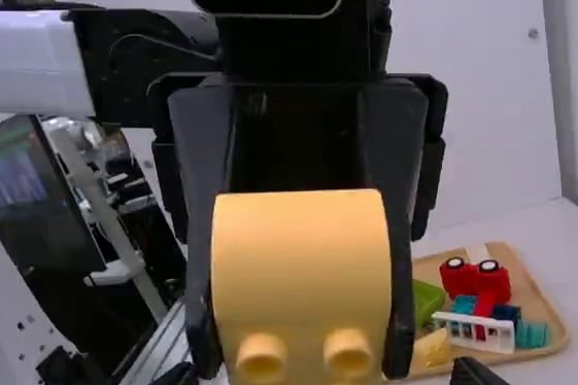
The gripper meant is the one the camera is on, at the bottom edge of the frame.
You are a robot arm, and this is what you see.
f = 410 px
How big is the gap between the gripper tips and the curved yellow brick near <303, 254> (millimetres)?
about 39 mm

